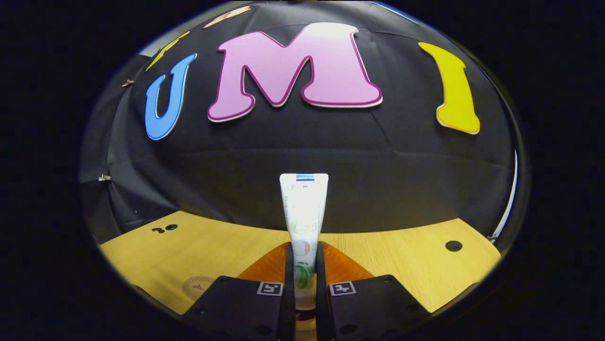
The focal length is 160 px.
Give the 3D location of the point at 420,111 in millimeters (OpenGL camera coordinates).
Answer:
(244, 150, -218)

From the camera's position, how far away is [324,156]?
0.285 metres

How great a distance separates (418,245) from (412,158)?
234mm

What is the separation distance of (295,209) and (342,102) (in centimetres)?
23.3

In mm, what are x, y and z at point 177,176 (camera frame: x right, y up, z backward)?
(-421, -9, -376)

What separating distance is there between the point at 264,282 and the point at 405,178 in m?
0.330

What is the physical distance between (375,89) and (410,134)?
0.402ft

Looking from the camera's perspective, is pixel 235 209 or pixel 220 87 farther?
pixel 235 209

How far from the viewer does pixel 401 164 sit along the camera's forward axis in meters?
0.267

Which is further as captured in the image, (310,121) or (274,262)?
(310,121)

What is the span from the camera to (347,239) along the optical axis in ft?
1.113

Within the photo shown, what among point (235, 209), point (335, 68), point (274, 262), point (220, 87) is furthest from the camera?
point (235, 209)

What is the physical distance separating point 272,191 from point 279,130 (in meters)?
0.155

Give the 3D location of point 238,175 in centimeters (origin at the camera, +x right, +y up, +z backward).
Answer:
(-15.0, -0.2, -33.1)

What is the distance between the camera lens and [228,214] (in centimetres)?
41.4

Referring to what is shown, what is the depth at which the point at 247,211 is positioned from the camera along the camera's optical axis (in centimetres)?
38.8

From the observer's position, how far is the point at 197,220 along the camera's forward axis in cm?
43.9

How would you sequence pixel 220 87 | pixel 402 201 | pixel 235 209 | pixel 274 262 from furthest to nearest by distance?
1. pixel 235 209
2. pixel 402 201
3. pixel 220 87
4. pixel 274 262

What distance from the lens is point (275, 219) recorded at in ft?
1.252

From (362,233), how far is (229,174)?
380 mm

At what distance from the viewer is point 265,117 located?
26.5 cm

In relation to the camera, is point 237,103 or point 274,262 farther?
point 237,103

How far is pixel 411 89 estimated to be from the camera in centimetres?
20.4
